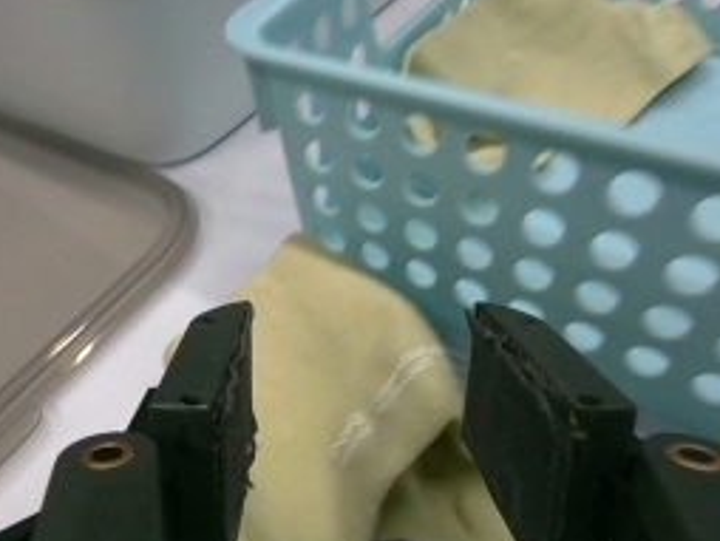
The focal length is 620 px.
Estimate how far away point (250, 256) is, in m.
0.22
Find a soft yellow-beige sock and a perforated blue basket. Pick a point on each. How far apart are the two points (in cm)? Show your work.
Soft yellow-beige sock: at (562, 49), depth ≈ 23.7 cm
Perforated blue basket: at (695, 233), depth ≈ 11.3 cm
Difference across the image ≈ 9.1 cm
Depth difference = 23.7 − 11.3 = 12.4 cm
Total distance = √(difference across the image² + depth difference²) = √(9.1² + 12.4²) = 15.4 cm
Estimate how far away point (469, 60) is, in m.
0.22
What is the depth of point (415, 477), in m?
0.13
